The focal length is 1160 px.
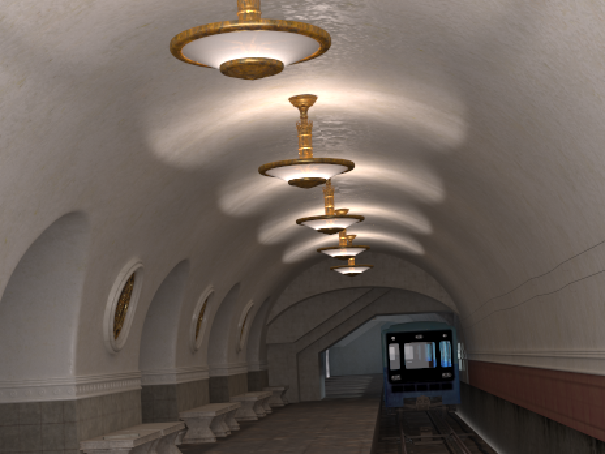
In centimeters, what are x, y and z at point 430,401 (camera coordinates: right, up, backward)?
(391, -530, -3498)

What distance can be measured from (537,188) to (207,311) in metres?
10.3

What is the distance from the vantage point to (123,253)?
13.7 m

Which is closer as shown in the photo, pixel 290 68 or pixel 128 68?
pixel 128 68

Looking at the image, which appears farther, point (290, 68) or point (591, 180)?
point (290, 68)

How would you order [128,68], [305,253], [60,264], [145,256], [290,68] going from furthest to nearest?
1. [305,253]
2. [145,256]
3. [60,264]
4. [290,68]
5. [128,68]

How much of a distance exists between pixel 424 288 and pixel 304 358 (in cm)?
461

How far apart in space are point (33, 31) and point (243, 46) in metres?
1.63

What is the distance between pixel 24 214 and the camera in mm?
9983

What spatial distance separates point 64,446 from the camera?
41.4ft

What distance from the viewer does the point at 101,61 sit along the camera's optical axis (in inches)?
351

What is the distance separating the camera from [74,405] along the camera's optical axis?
1266 centimetres

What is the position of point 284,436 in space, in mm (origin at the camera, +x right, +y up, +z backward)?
(-291, -3473, -19059)

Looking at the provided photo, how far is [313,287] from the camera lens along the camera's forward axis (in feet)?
102

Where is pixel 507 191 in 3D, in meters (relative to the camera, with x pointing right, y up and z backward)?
(2.31, 0.40, -12.99)

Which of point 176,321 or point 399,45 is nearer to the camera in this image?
point 399,45

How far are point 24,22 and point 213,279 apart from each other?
42.8 ft

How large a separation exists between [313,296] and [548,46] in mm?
24264

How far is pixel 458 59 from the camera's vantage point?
9414 millimetres

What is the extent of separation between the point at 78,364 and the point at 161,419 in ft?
19.4

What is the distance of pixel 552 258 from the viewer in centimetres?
1307

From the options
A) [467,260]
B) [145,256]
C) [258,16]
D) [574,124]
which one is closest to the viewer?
[258,16]

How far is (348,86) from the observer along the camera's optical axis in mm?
11626
